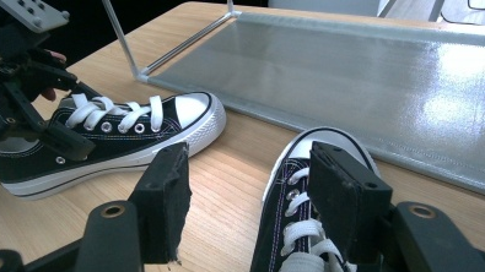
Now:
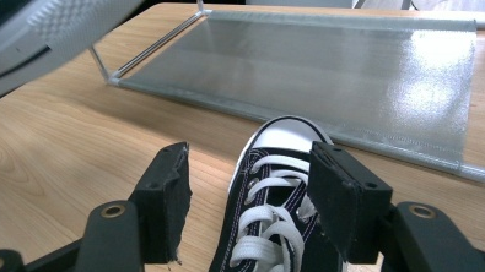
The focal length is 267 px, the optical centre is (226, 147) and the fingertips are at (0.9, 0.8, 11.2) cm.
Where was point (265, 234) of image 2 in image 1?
[315, 251]
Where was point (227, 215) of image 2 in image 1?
[264, 224]
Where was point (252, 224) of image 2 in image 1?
[299, 239]
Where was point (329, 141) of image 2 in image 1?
[368, 156]
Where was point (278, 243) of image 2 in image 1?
[326, 260]
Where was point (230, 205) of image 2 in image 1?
[266, 214]
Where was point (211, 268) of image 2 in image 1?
out of view
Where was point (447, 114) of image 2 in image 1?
out of view
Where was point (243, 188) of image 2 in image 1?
[282, 198]
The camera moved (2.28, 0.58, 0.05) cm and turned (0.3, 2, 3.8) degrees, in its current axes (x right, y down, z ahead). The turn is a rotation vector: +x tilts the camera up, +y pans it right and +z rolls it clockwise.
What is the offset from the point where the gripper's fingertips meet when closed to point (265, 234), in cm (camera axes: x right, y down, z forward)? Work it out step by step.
Same point in image 1: (315, 251)
Lens distortion: small
Without the rotation = (315, 251) rotated by (-0.3, -2, -3.8) degrees = (312, 246)
Shift in x = 312 - 265 = 47 px
Pixels from centre = 312 - 226 = 86 px
Depth = (focal length × move right - pixels from centre × move ahead) / shift = (267 × 2.28 - 86 × 0.05) / 47 = (608.76 - 4.3) / 47 = 604.46 / 47 = 12.9 cm
Right of the camera = (x - centre x) × depth / focal length = (265 - 226) × 12.9 / 267 = 1.9 cm
Down from the camera = (y - centre y) × depth / focal length = (234 - 147) × 12.9 / 267 = 4.2 cm
Offset = (right, down, depth) - fingertips = (1.9, 4.2, 12.9) - (0.9, 0.8, 11.2) = (1.0, 3.4, 1.7) cm
If I closed now, would that point be between the fingertips? no
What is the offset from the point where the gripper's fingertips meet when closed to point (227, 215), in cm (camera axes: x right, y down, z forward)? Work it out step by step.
Same point in image 1: (264, 224)
Lens distortion: small
Without the rotation = (264, 224) rotated by (-0.3, -2, -3.8) degrees = (260, 223)
Shift in x = 260 - 227 = 33 px
Pixels from centre = 260 - 226 = 34 px
Depth = (focal length × move right - pixels from centre × move ahead) / shift = (267 × 2.28 - 34 × 0.05) / 33 = (608.76 - 1.7) / 33 = 607.06 / 33 = 18.4 cm
Right of the camera = (x - centre x) × depth / focal length = (227 - 226) × 18.4 / 267 = 0.1 cm
Down from the camera = (y - centre y) × depth / focal length = (215 - 147) × 18.4 / 267 = 4.7 cm
Offset = (right, down, depth) - fingertips = (0.1, 4.7, 18.4) - (0.9, 0.8, 11.2) = (-0.8, 3.9, 7.2) cm
If I closed now, would that point be between the fingertips? no
